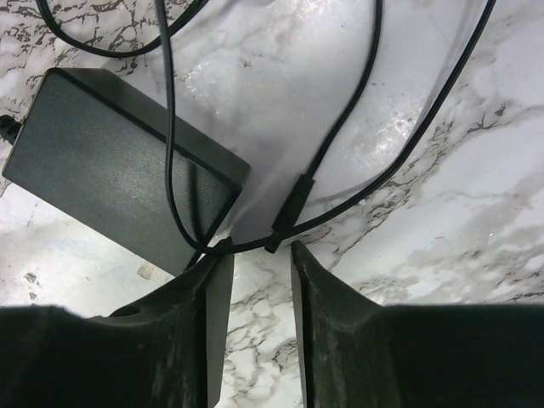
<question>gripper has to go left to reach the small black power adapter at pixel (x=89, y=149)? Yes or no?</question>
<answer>yes</answer>
